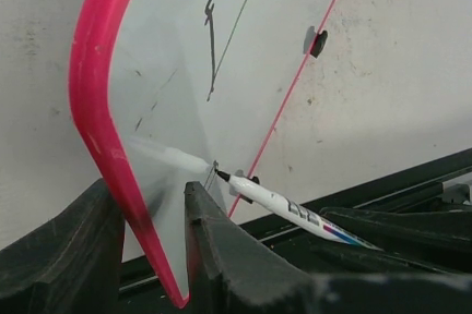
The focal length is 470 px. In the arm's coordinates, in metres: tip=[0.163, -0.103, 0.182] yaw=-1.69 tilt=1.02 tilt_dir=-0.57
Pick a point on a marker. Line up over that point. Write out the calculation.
Marker: at (296, 214)
Where the gripper would land: (150, 189)
Error right in the image ≈ 0.116 m
Error up in the image ≈ -0.025 m
Image right, in the arm's axes = (cos(yaw), sin(yaw)) = (cos(-1.69), sin(-1.69)) = (-0.119, -0.993)
Image up, in the arm's axes = (-sin(yaw), cos(yaw)) = (0.993, -0.119)
Move = error right * image right + error up * image up = 0.116 * (-0.119, -0.993) + (-0.025) * (0.993, -0.119) = (-0.039, -0.112) m
New position = tip + move = (0.163, -0.103) + (-0.039, -0.112) = (0.124, -0.215) m
Distance to move = sqrt((-0.039)^2 + (-0.112)^2) = 0.119 m
Already lined up (within 0.02 m)? 0.119 >= 0.02, so no
